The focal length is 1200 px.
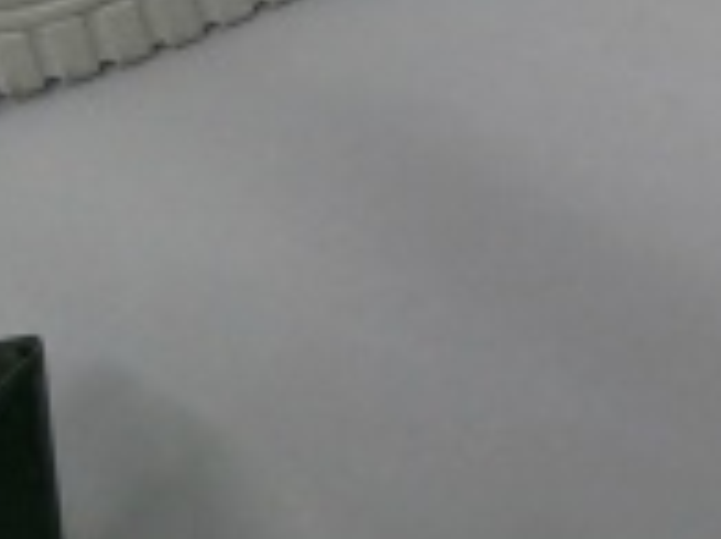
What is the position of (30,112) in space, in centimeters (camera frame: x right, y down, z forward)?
(-3.3, -1.6, 12.6)

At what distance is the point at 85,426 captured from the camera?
101 millimetres

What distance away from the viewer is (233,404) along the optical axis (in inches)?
4.29

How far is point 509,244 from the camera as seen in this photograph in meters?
0.113

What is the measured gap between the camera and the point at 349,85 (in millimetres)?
123

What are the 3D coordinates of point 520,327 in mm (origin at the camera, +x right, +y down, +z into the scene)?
(15, 5, 109)

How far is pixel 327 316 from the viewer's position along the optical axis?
11.2 cm

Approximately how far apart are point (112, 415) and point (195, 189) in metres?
0.026

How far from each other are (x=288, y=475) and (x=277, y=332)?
1.4 centimetres

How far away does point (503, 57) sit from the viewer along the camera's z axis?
122 millimetres

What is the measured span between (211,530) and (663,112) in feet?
0.192

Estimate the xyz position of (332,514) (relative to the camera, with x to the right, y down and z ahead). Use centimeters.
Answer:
(-0.2, 2.1, 10.3)

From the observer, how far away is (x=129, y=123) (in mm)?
124

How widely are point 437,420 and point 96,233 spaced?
3.8 cm

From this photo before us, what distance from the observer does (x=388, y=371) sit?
0.109 m

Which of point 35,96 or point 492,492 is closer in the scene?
point 492,492

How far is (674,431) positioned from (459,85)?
42mm

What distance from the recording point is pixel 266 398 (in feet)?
0.358
